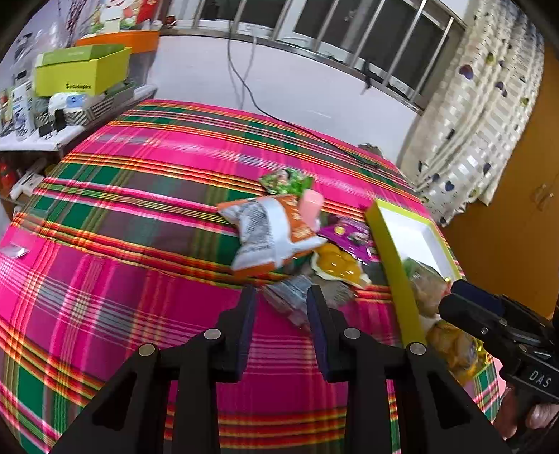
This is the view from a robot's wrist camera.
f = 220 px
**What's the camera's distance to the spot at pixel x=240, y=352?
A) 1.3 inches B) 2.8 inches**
B

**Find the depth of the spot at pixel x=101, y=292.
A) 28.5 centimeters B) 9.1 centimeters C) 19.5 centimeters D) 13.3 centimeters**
D

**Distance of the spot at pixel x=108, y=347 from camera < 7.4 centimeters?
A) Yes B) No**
B

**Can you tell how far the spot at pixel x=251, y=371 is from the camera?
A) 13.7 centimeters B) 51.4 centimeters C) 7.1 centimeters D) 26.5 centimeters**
A

